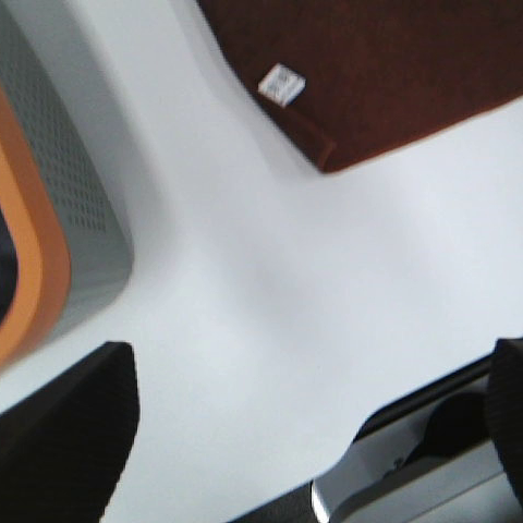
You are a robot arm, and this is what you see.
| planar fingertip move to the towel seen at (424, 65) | 9.4 cm right and 4.8 cm up. |
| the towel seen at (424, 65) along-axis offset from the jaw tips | 34.9 cm. |
